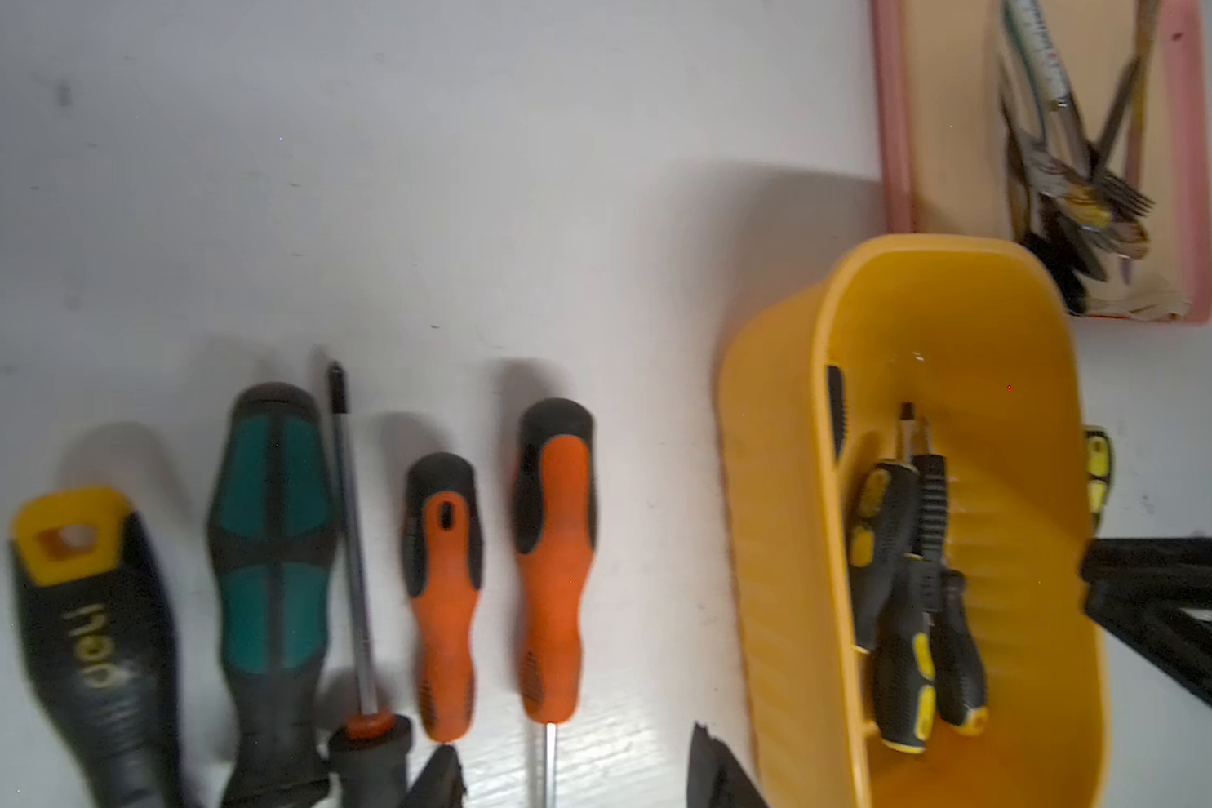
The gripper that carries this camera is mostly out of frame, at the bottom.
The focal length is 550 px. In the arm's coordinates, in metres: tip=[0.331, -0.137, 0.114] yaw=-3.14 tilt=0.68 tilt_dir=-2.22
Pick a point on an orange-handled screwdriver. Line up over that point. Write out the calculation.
Orange-handled screwdriver: pixel (556, 559)
Where the gripper would land: (458, 645)
Error right in the picture ~ 0.028 m
Error up in the picture ~ 0.024 m
Picture right, in the arm's axes = (cos(yaw), sin(yaw)) = (cos(-3.14), sin(-3.14)) = (-1.000, -0.002)
Picture up, in the arm's axes = (-sin(yaw), cos(yaw)) = (0.002, -1.000)
Move = error right * picture right + error up * picture up = 0.028 * (-1.000, -0.002) + 0.024 * (0.002, -1.000) = (-0.028, -0.024) m
New position = tip + move = (0.331, -0.137) + (-0.028, -0.024) = (0.303, -0.161) m
Distance to move = sqrt((-0.028)**2 + (-0.024)**2) = 0.037 m
Lined up already (within 0.02 m)? 0.037 >= 0.02, so no
